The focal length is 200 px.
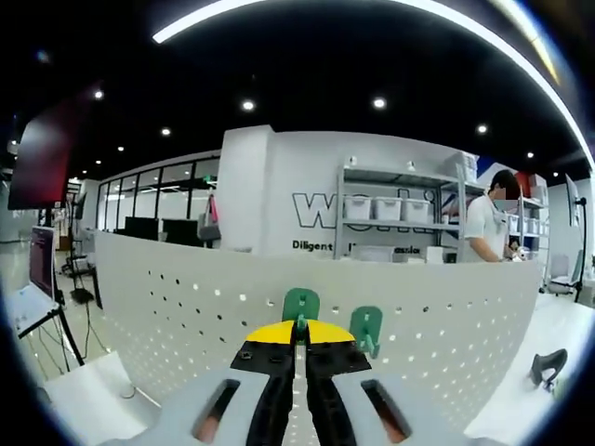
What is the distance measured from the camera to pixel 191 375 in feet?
0.559

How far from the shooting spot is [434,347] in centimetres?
12.5

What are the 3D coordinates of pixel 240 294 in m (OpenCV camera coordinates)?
(-0.050, 0.054, 0.154)

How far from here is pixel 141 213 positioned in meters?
3.669

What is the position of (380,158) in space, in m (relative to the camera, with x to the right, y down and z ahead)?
(1.138, -1.007, 2.488)

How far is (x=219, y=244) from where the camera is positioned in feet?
8.098

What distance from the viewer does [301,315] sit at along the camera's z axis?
0.125m

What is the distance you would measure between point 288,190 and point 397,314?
2.569 meters

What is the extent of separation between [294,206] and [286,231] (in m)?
0.348

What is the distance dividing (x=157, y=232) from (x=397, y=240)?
3.287 metres

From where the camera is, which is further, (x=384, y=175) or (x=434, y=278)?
(x=384, y=175)

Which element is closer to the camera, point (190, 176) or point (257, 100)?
point (257, 100)

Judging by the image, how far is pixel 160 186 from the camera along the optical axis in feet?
11.725

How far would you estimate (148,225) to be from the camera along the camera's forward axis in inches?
84.93

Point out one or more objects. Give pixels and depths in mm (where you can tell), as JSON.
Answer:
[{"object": "person", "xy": [488, 223]}, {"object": "mounting plate", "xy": [186, 307], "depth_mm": 165}]

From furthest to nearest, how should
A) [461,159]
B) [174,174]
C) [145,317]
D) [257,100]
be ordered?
[174,174]
[257,100]
[461,159]
[145,317]

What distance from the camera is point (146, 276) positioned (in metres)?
0.177

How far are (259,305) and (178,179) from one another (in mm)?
4335
